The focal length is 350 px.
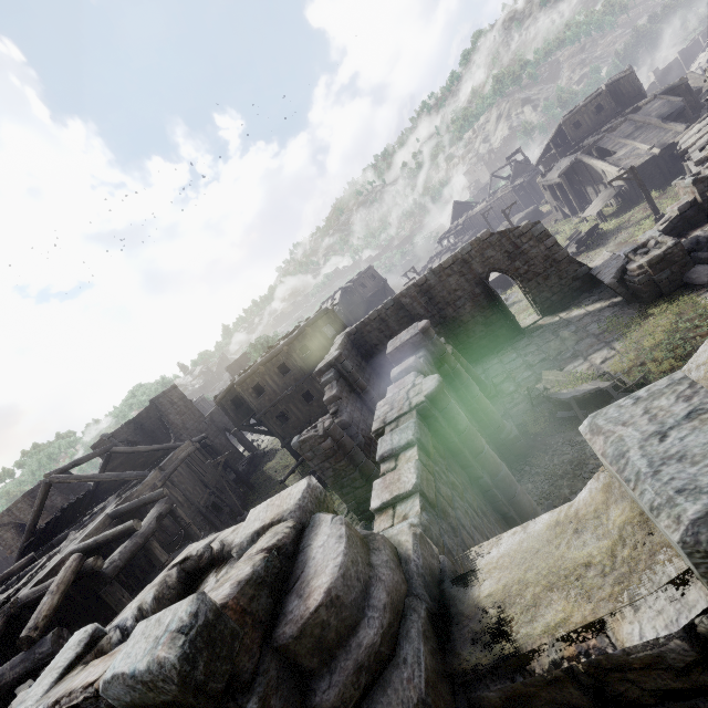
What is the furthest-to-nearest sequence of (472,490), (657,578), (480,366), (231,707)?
(480,366)
(472,490)
(657,578)
(231,707)

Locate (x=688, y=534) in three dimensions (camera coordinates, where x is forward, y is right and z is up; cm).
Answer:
(116, 110, -59)

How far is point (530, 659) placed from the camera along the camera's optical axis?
62.0 inches

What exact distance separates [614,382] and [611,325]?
468 centimetres

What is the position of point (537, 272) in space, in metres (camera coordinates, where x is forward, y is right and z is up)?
(19.39, 10.03, 4.45)

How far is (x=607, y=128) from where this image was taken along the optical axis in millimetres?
34688

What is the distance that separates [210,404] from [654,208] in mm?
67144

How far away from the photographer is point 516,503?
7.42 metres

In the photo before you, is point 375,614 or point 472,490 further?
point 472,490

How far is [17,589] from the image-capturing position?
1265 cm

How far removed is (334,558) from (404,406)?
5.29 meters

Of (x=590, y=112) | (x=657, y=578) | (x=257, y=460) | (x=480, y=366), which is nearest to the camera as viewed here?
(x=657, y=578)

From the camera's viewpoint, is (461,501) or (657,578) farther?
(461,501)

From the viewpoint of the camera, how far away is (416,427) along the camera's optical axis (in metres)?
5.89

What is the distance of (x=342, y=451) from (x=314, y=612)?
1178cm

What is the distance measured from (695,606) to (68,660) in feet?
9.65

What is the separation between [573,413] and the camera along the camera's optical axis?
40.3ft

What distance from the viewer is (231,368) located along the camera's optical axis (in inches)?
2110

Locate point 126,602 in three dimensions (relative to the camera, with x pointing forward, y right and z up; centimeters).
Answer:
(1065, -684, -747)

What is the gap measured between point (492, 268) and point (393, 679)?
67.3 ft

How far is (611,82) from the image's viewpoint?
40.0 metres

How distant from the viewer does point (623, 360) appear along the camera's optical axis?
1311cm

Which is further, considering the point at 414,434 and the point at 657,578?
the point at 414,434
